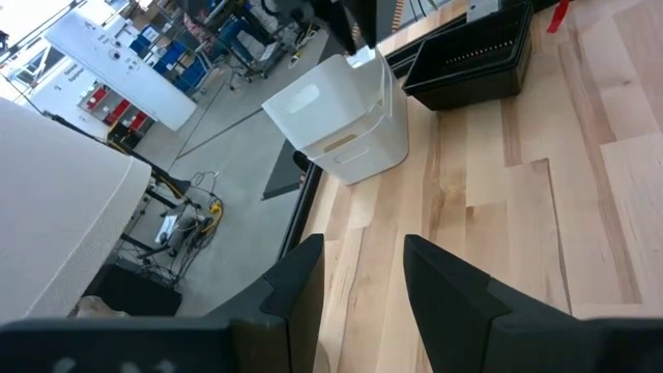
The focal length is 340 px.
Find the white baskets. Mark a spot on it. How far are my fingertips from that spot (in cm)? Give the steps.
Where the fingertips would meet: pixel (365, 248), depth ≈ 11.0 cm
White baskets: pixel (342, 118), depth ≈ 44.2 cm
Ahead = object depth - fingertip depth = 44.2 - 11.0 = 33.2 cm
Right of the fingertips ≈ 0.0 cm
Down from the fingertips ≈ -11.2 cm
Straight-line distance = sqrt(ahead^2 + right^2 + down^2) = sqrt(33.2^2 + 0.0^2 + (-11.2)^2) = 35.0 cm
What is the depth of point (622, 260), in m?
0.26
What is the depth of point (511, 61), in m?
0.39
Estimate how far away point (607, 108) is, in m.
0.34
